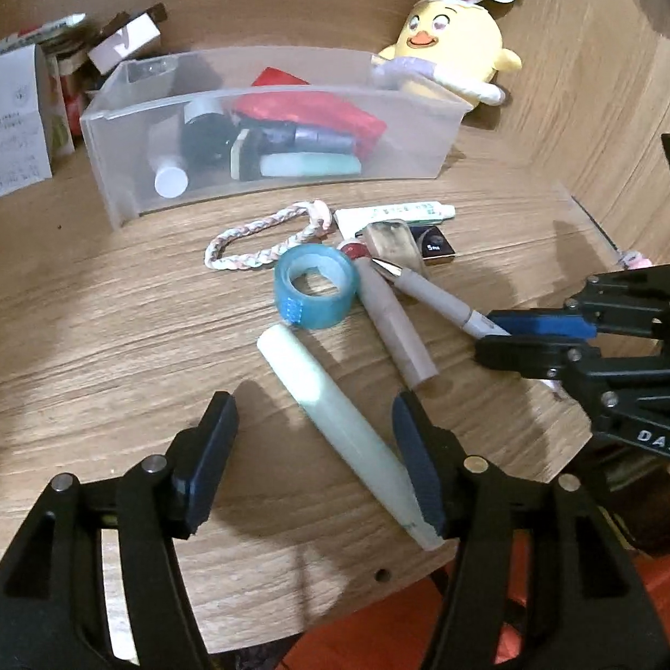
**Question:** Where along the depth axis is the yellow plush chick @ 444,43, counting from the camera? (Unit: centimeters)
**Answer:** around 27.0 cm

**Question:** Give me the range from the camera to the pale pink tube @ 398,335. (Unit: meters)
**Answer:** around 0.142 m

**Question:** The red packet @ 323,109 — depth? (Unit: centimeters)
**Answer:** around 17.0 cm

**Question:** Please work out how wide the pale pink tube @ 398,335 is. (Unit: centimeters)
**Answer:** around 1.5 cm

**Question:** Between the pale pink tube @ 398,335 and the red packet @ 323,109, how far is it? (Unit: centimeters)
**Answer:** around 13.7 cm

